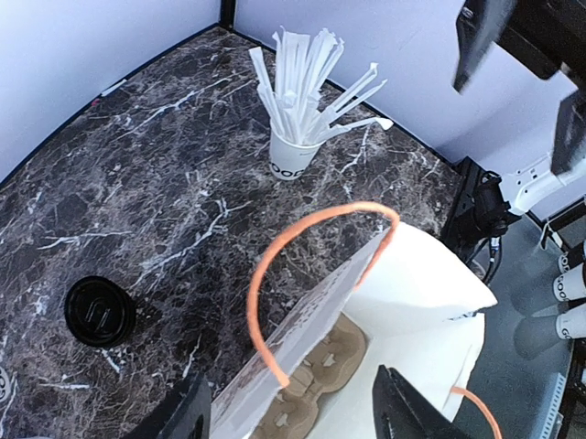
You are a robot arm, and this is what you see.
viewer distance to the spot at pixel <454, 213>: 56.4 cm
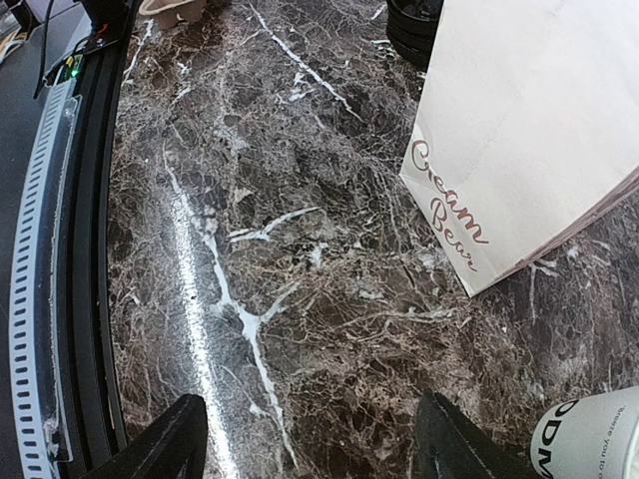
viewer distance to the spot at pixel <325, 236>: 24.9 cm
